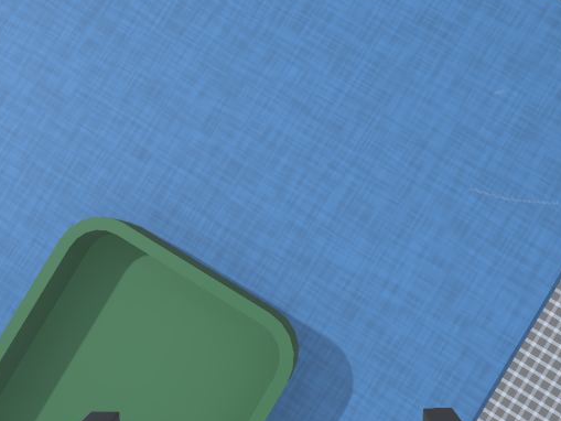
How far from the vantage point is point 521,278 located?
19.3 cm

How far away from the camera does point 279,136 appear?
0.210m

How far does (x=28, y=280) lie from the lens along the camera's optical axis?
21.6cm

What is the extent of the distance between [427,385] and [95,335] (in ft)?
0.393

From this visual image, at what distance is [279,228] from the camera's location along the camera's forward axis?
0.206 m

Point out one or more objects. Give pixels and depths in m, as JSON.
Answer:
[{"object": "tray", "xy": [125, 362], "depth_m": 0.204}]

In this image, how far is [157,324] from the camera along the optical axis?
204mm

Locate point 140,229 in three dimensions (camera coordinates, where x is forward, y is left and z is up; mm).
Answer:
(203, 50, -7)

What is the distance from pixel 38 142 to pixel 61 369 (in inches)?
3.40

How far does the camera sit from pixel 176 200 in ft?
0.695

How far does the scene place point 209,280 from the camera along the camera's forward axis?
189 millimetres

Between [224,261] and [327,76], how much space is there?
0.078 metres

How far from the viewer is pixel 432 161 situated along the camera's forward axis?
7.93 inches

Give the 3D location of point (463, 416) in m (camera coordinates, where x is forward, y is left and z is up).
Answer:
(0.190, -0.063, -0.071)
